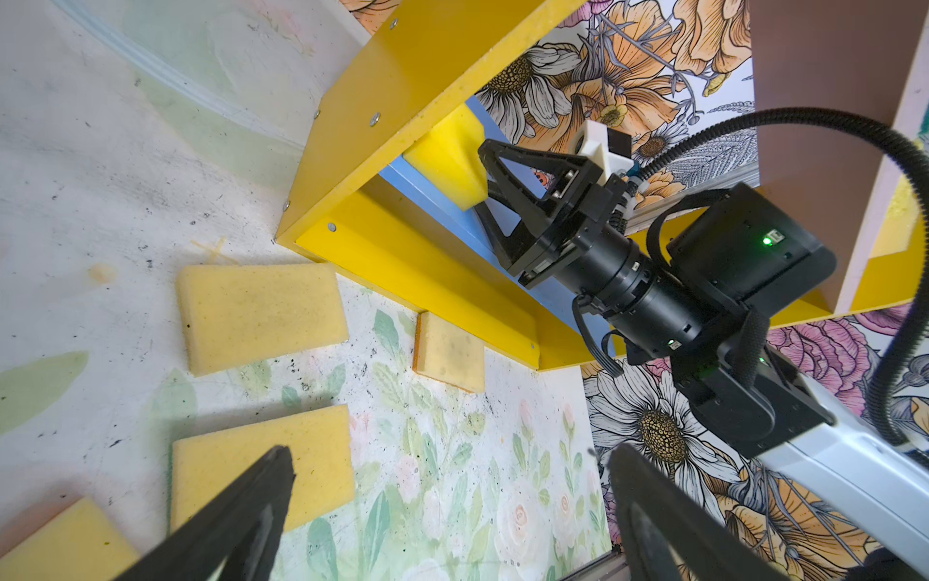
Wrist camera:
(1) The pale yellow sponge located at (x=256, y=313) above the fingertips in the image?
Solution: Yes
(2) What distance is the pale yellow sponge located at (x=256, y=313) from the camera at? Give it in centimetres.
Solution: 24.6 cm
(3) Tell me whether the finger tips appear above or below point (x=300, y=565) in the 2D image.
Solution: Above
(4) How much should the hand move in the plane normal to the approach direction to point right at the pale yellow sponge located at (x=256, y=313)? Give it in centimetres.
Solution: Left: 14.5 cm and down: 4.4 cm
